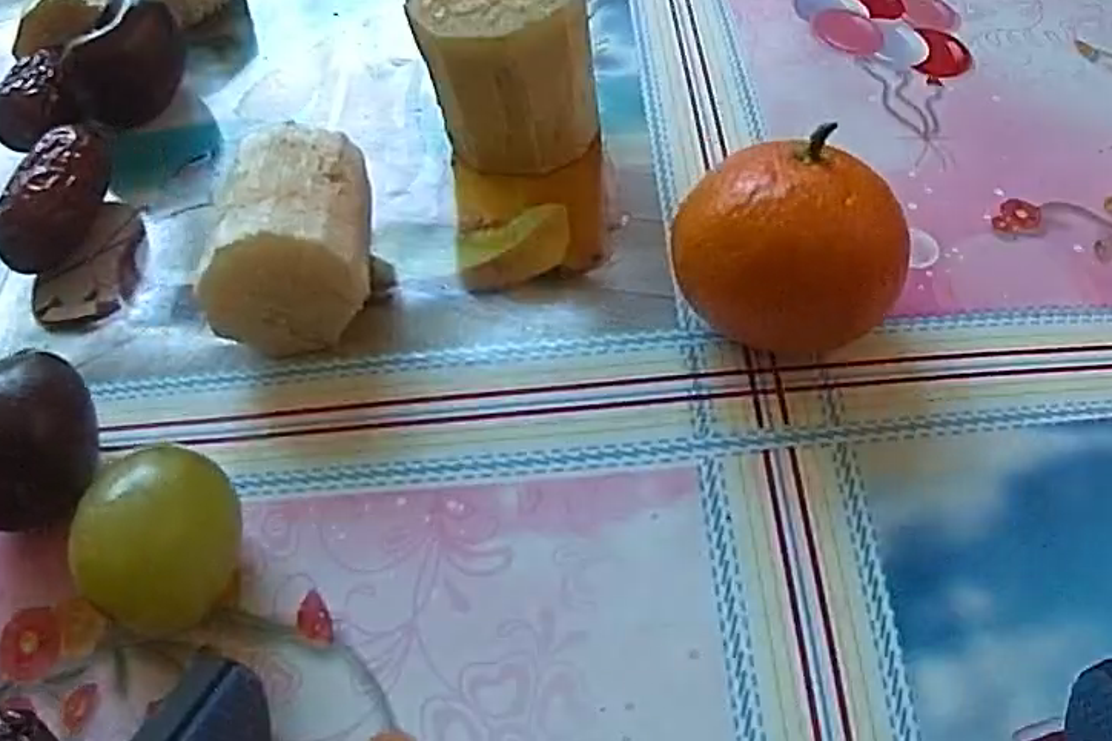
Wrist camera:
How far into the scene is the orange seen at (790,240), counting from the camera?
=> 118 mm
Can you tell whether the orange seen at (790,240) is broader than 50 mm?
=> No
